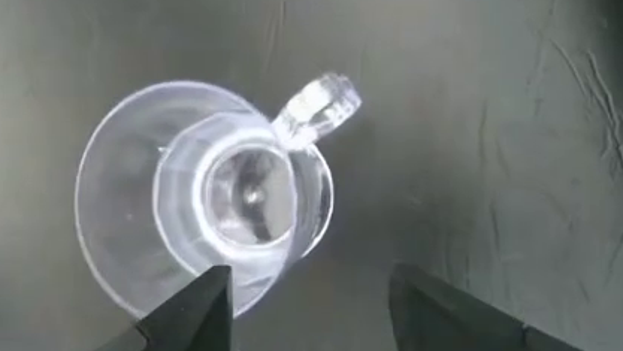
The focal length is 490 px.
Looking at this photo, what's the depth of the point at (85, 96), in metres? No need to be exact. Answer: 0.24 metres
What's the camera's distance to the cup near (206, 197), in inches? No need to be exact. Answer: 8 inches
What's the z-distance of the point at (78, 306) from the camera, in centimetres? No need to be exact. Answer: 24 centimetres
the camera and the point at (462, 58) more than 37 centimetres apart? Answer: no
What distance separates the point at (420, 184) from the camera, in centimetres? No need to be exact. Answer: 21 centimetres
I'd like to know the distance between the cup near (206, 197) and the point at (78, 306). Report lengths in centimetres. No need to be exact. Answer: 11 centimetres
